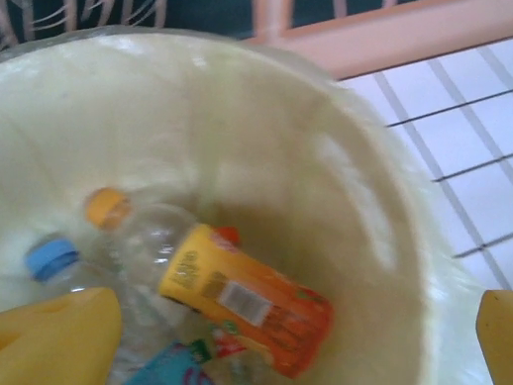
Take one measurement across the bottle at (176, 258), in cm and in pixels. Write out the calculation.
True size: about 20.3 cm
Opposite edges: (86, 205), (320, 343)
Size in the image = sqrt((320 - 86)^2 + (343 - 205)^2) = 272 px
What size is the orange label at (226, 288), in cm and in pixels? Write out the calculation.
True size: about 12.2 cm
Opposite edges: (174, 255), (319, 346)
Size in the image = sqrt((319 - 174)^2 + (346 - 255)^2) = 171 px
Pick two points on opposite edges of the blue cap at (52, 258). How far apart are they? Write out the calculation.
True size: about 2.3 cm
Opposite edges: (43, 243), (60, 270)
Size in the image = sqrt((60 - 43)^2 + (270 - 243)^2) = 32 px
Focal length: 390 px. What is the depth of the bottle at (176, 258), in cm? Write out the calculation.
Depth = focal length * true size / size in the image = 390 * 20.3 / 272 = 29.1 cm
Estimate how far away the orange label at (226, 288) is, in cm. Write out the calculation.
Depth = focal length * true size / size in the image = 390 * 12.2 / 171 = 27.8 cm
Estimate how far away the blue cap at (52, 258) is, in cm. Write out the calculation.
Depth = focal length * true size / size in the image = 390 * 2.3 / 32 = 28.0 cm
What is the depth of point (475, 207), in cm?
51.0
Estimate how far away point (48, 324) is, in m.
0.07
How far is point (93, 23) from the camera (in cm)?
38.2
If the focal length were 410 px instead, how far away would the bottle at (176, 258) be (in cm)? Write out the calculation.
Depth = focal length * true size / size in the image = 410 * 20.3 / 272 = 30.6 cm
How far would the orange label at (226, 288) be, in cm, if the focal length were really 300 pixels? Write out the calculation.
Depth = focal length * true size / size in the image = 300 * 12.2 / 171 = 21.4 cm
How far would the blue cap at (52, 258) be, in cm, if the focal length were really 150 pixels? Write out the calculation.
Depth = focal length * true size / size in the image = 150 * 2.3 / 32 = 10.8 cm
